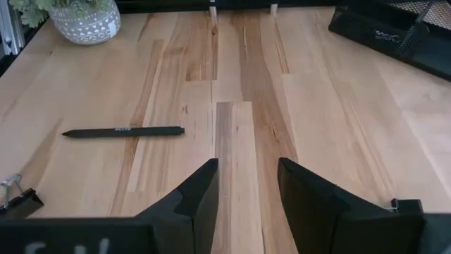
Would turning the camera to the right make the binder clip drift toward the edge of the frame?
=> yes
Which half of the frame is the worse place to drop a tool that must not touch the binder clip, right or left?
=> left
